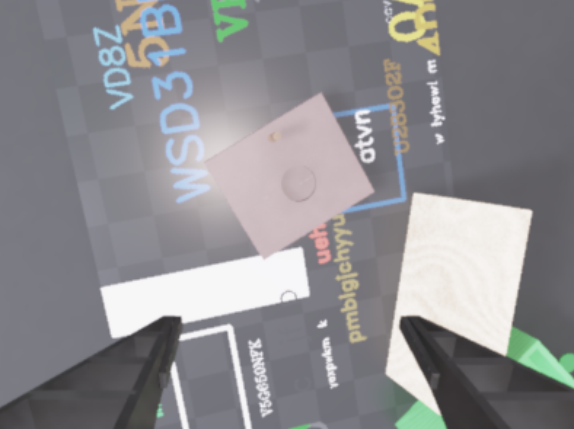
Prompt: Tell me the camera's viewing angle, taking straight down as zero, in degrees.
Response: About 15°.

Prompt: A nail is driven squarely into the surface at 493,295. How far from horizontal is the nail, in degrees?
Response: About 15°.

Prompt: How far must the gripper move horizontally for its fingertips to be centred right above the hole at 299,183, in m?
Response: About 0.056 m.

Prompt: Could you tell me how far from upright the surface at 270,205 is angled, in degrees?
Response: About 90°.

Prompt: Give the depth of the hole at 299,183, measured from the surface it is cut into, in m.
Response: About 0.004 m.

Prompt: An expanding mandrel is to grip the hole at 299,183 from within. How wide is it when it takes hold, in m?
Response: About 0.027 m.

